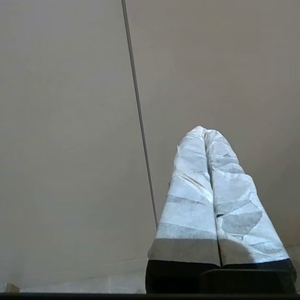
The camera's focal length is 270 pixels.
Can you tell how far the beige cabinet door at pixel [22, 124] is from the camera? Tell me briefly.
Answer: 521 millimeters or so.
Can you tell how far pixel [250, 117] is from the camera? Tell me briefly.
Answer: 517 millimeters or so.
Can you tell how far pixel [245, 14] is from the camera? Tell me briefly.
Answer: 382 millimeters or so.
